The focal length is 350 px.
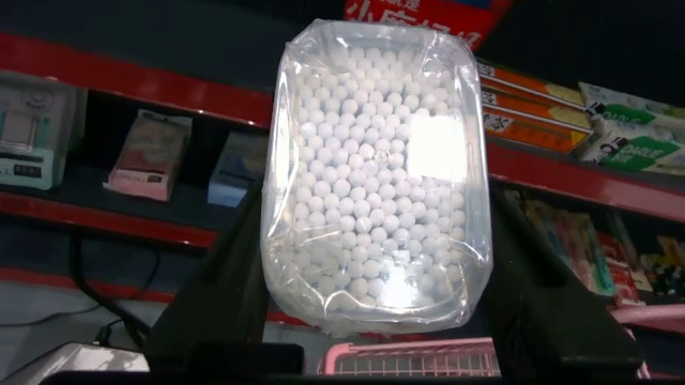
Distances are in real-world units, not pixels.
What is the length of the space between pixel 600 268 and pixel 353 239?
3.538 feet

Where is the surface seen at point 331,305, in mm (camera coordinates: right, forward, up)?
(-2, 82, -26)

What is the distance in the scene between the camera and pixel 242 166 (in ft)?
2.509

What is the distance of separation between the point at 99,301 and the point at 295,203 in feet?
3.882

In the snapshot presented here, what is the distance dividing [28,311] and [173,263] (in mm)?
429

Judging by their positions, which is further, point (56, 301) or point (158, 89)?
point (56, 301)

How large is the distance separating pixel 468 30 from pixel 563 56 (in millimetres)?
220

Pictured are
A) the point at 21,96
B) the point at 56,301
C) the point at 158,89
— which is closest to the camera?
the point at 158,89

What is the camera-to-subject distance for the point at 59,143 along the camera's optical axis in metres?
0.689

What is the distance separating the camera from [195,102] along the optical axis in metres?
0.396

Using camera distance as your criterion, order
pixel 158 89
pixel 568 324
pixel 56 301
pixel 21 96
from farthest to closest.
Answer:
1. pixel 56 301
2. pixel 21 96
3. pixel 158 89
4. pixel 568 324

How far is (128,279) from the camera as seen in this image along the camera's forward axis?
100.4cm

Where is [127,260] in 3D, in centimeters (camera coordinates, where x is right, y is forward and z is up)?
(-60.8, 102.2, -19.8)

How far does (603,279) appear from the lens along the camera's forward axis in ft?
2.931

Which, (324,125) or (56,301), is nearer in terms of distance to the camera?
(324,125)

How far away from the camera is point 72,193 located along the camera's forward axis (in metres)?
0.700

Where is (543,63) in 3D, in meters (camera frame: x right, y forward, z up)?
(0.272, 0.472, 0.172)

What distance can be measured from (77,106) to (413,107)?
0.840 meters

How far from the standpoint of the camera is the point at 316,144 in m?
0.089

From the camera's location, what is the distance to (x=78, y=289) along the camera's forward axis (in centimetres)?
100.4

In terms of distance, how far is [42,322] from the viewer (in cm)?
102.0

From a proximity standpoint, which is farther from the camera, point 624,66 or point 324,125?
point 624,66

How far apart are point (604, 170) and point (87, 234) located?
1.211 m
